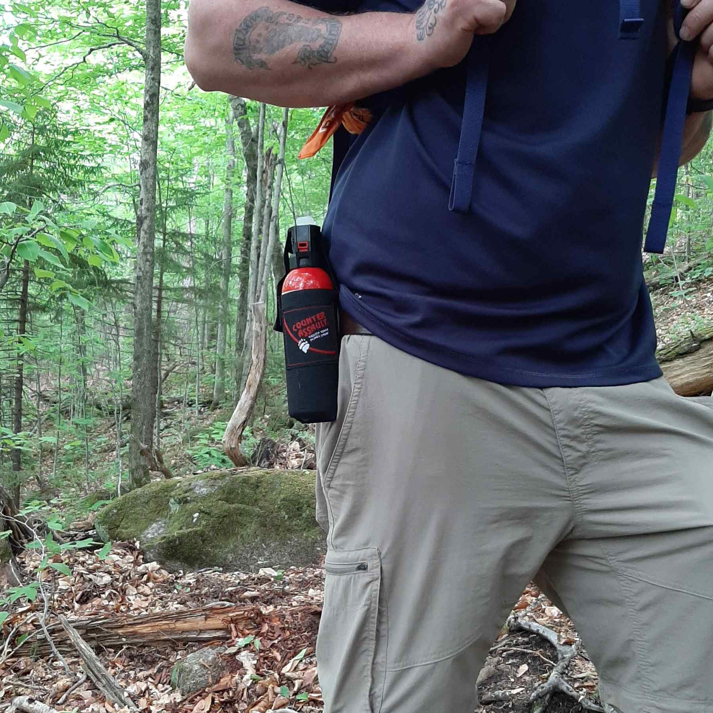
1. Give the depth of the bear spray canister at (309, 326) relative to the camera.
~114.9 cm
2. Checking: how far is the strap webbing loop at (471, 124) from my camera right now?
~108.0 cm
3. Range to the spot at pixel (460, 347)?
~109.6 cm
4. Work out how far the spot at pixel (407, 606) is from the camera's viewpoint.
~109.7 cm
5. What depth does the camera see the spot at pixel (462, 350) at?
~109.6 cm
